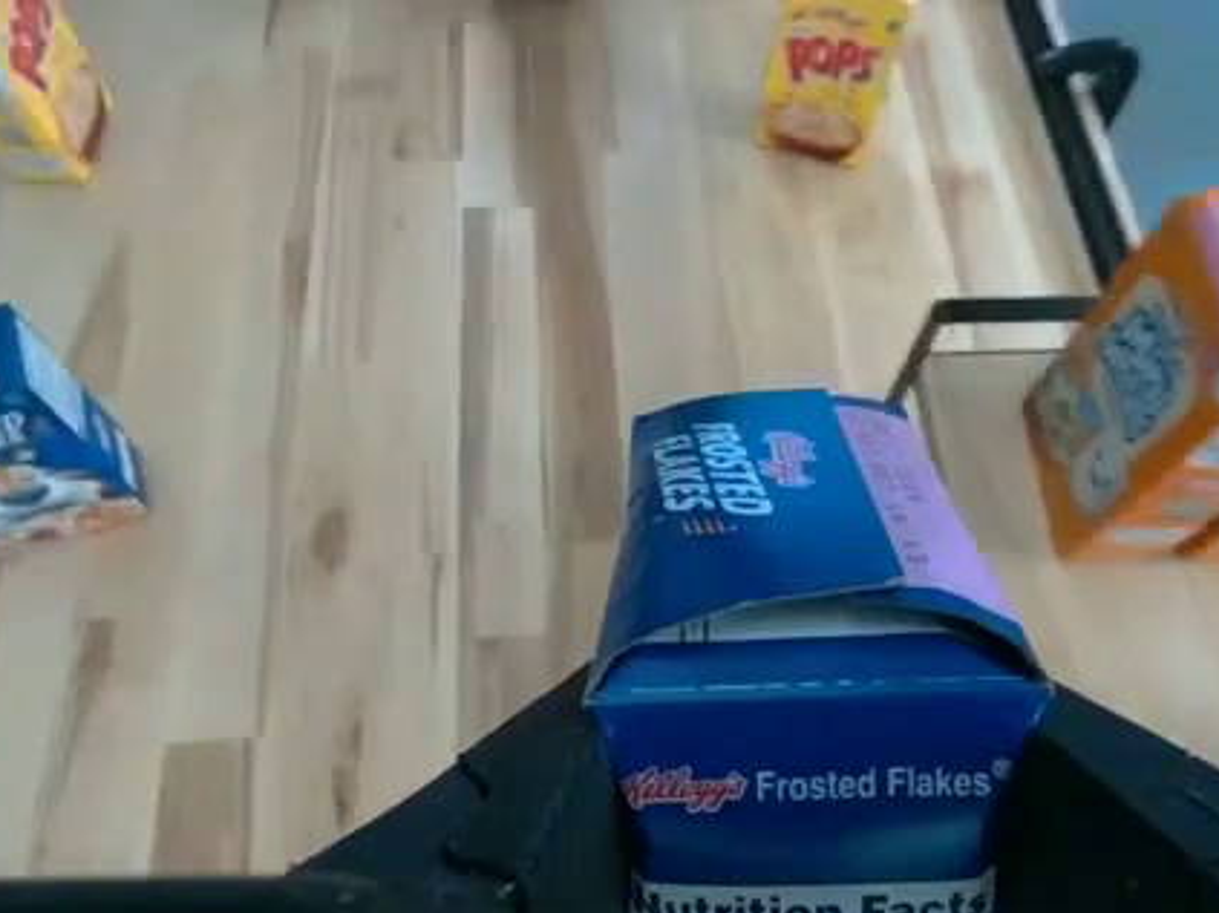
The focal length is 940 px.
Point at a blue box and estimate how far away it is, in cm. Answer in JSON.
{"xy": [819, 695], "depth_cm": 8.1}
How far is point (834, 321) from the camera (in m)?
0.578
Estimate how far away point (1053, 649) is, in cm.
34.2
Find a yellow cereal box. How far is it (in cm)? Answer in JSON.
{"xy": [819, 61], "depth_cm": 56.9}
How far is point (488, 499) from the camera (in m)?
0.502
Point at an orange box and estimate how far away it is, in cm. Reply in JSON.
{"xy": [1208, 375], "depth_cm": 26.7}
